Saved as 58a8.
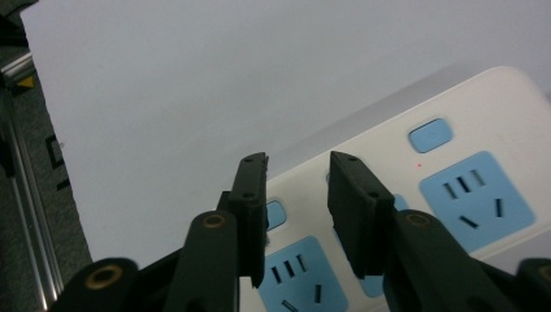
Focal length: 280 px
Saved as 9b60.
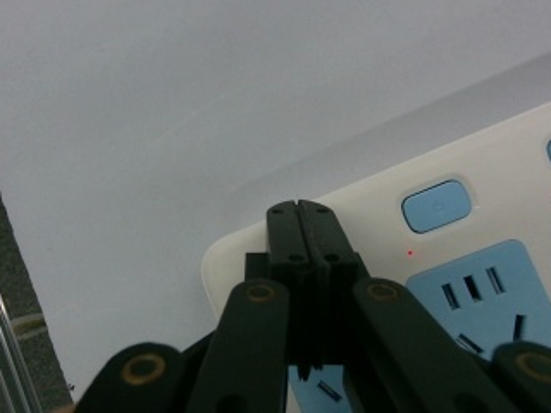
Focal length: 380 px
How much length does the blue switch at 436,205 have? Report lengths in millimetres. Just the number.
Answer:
19
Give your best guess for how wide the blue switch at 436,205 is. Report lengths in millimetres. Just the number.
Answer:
11
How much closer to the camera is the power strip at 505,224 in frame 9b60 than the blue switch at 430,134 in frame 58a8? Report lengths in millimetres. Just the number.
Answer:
23
